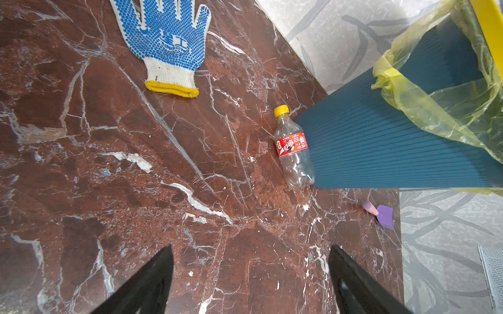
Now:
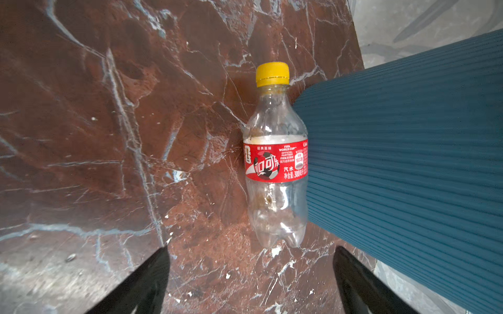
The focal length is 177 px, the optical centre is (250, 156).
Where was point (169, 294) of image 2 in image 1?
[257, 216]
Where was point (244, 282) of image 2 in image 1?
[292, 222]
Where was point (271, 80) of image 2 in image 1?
[281, 112]
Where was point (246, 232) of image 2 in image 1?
[286, 191]
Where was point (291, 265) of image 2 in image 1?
[319, 220]
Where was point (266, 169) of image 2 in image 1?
[288, 147]
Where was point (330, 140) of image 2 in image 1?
[314, 131]
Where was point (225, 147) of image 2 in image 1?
[267, 146]
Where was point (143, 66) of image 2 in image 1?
[235, 118]
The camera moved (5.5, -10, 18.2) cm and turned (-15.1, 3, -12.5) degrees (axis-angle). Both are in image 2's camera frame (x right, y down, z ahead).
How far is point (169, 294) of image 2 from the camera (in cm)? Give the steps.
Match in image 1: (257, 216)
Lens distortion: small, but non-square pixels can throw off triangulation
Depth by eye ≈ 15.6 cm
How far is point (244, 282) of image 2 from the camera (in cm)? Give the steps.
Match in image 1: (292, 222)
Lens distortion: small, but non-square pixels can throw off triangulation
Depth by eye ≈ 21.3 cm
